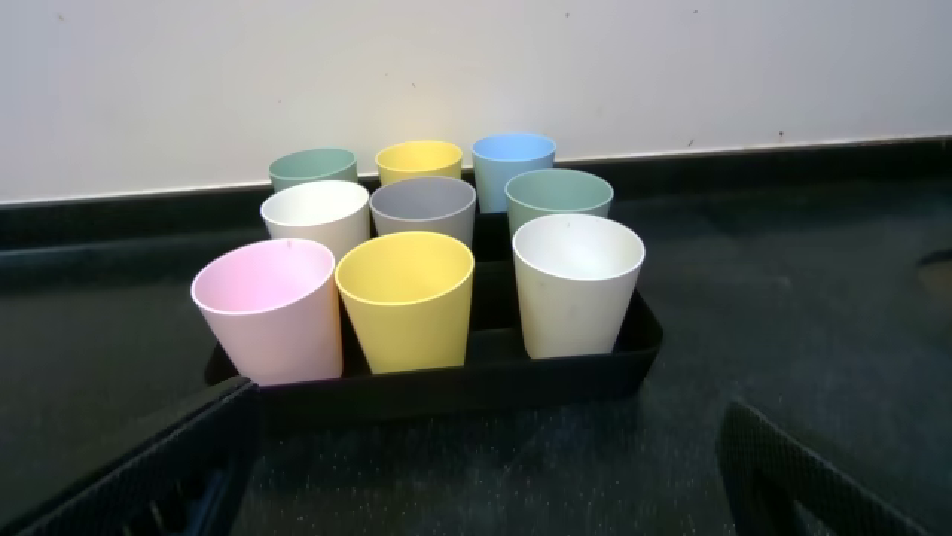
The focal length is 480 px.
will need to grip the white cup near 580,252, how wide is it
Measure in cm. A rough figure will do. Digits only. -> 6
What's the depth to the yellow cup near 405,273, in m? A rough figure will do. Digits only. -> 0.30
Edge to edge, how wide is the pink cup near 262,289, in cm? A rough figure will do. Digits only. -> 6
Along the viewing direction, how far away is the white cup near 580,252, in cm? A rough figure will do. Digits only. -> 29
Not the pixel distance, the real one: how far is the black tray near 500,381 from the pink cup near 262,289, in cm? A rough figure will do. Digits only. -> 15
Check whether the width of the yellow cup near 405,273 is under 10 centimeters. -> Yes.
